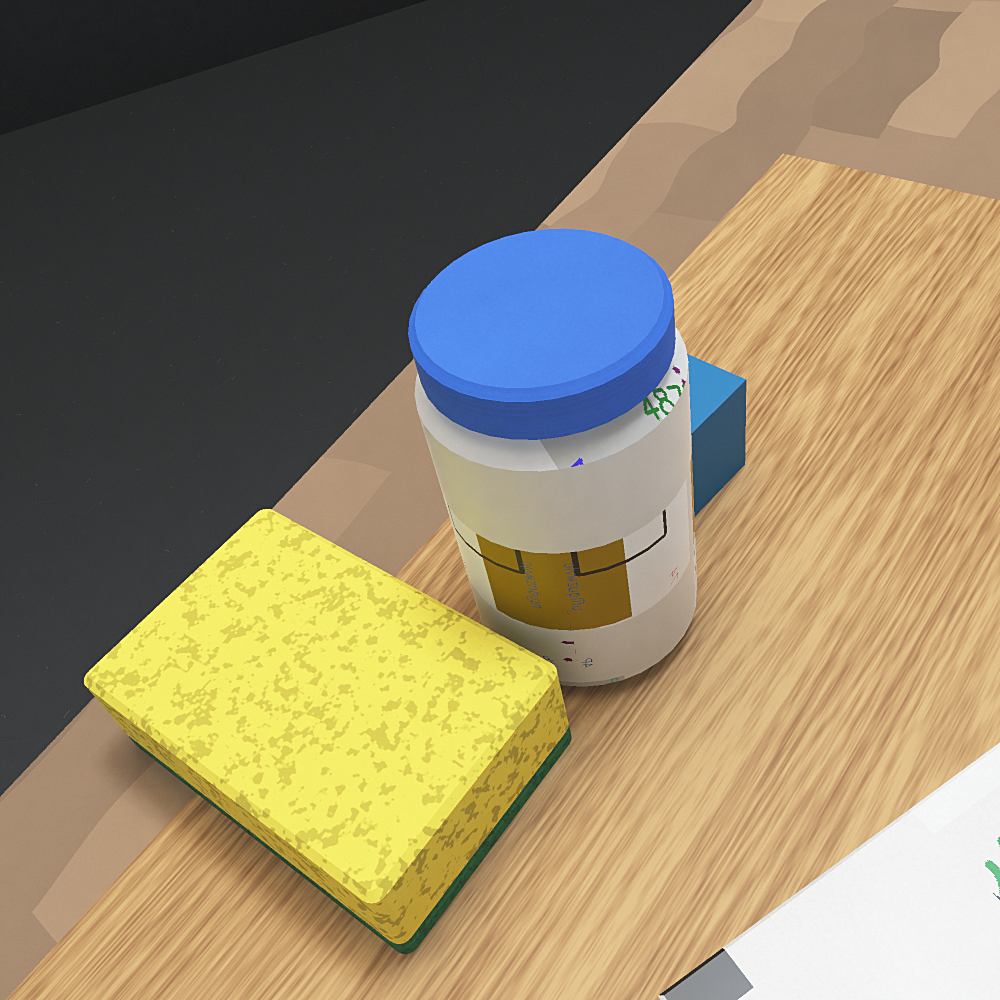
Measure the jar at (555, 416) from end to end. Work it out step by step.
Real span ≈ 12.1 cm
Opposite edges: (535, 231), (585, 685)
Apparent span = √((585 − 535)² + (685 − 231)²) = 457 px
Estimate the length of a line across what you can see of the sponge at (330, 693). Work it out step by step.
Real span ≈ 11.3 cm
Opposite edges: (186, 580), (503, 830)
Apparent span = √((503 − 186)² + (830 − 580)²) = 404 px
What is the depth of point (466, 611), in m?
0.32
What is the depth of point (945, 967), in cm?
18.7
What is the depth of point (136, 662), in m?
0.28
